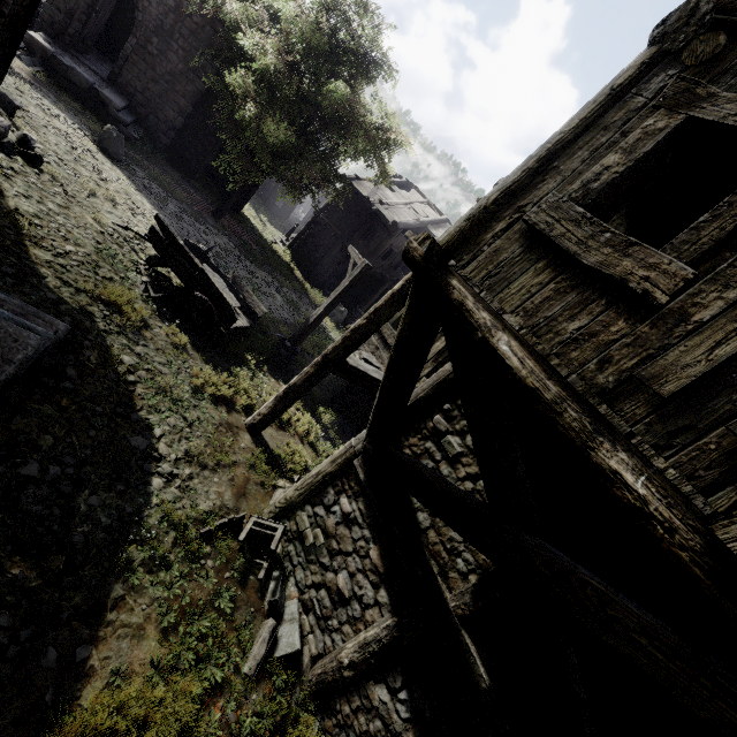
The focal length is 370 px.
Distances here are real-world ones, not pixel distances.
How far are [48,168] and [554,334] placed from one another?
12356 mm

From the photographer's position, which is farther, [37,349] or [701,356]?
[37,349]

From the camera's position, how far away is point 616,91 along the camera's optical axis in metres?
3.12

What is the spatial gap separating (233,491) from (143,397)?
2.24m

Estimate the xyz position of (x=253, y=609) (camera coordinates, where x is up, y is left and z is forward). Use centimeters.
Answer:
(-343, 163, 524)

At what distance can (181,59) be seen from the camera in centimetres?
1784

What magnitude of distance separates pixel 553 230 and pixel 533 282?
0.44 meters

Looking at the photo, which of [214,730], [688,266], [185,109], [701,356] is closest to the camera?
[701,356]

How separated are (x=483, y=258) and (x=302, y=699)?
19.5 ft

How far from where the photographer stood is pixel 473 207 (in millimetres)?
3582

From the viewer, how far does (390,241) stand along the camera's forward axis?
76.8 ft

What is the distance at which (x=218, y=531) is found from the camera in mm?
5664

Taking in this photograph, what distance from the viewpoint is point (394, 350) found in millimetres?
4527

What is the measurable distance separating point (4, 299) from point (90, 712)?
4.99 metres

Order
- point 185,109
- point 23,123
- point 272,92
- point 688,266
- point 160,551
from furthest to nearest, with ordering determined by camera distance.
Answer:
point 185,109 > point 272,92 > point 23,123 > point 160,551 > point 688,266

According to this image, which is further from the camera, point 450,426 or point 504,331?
point 450,426

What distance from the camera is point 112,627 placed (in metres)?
3.80

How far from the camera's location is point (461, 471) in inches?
198

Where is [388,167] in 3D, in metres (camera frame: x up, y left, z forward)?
(10.09, -1.01, 18.50)

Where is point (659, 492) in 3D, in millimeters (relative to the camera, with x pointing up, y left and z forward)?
(-678, -1594, 2020)

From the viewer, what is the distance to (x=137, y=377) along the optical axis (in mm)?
6625

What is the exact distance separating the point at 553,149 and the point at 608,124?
43 centimetres

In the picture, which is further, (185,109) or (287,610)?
(185,109)
